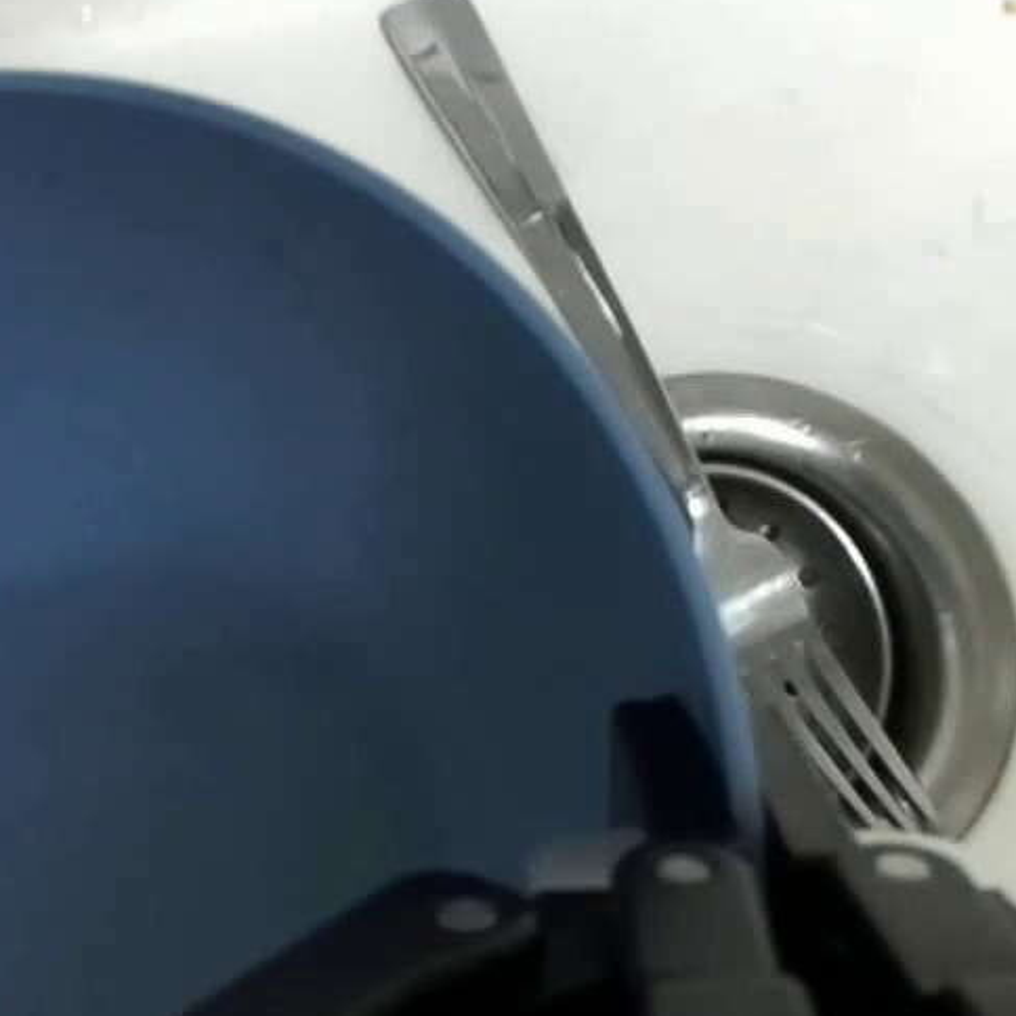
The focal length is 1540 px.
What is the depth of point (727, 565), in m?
0.312
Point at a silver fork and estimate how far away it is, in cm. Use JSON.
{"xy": [796, 681], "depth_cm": 30.9}
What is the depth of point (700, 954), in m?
0.113
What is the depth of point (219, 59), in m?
0.325
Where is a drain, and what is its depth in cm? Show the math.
Location: (823, 475)
Edge pixels: (761, 378), (1008, 751)
Size in the image = √((1008 - 761)² + (751 - 378)²) = 447 px
Actual size ≈ 9.0 cm
Distance = focal length · actual size / size in the image = 1540 · 9.0 / 447 = 31.0 cm
